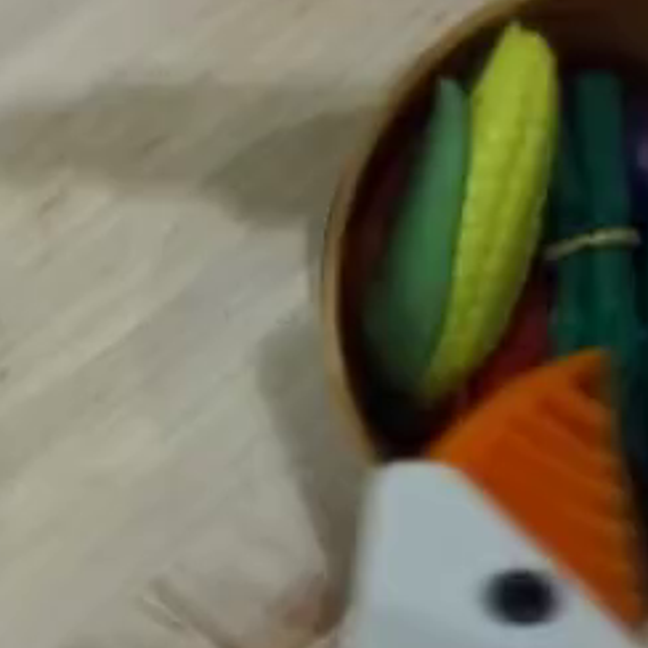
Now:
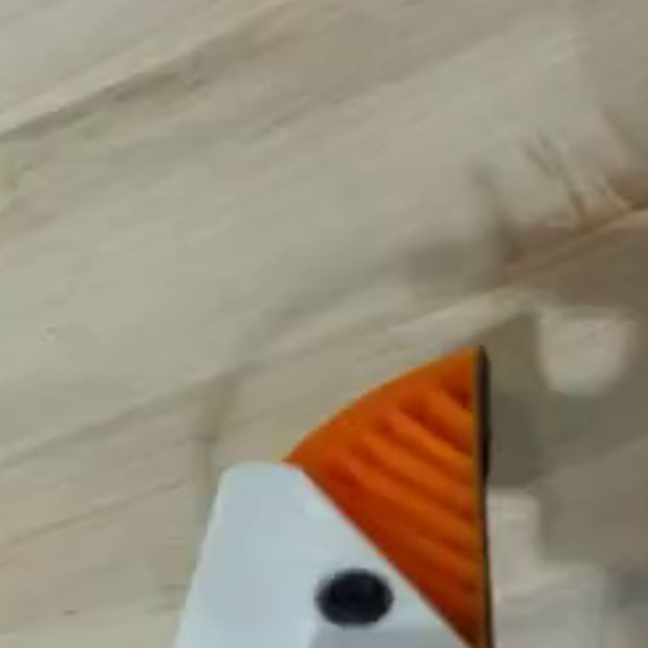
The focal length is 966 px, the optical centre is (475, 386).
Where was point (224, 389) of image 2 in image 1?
out of view
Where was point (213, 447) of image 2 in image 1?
out of view
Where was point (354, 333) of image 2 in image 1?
out of view
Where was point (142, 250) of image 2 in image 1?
out of view
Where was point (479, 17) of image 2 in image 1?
out of view
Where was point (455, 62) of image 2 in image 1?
out of view
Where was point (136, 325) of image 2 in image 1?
out of view
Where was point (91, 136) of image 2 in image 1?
out of view
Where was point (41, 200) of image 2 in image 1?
out of view
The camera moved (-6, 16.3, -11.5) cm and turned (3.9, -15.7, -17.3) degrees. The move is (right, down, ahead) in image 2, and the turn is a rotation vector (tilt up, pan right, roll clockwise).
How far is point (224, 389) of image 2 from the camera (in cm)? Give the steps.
Same point in image 1: out of view, so can't triangulate
Depth ≈ 42.9 cm
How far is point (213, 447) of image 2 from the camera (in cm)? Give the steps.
Same point in image 1: out of view, so can't triangulate
Depth ≈ 43.1 cm
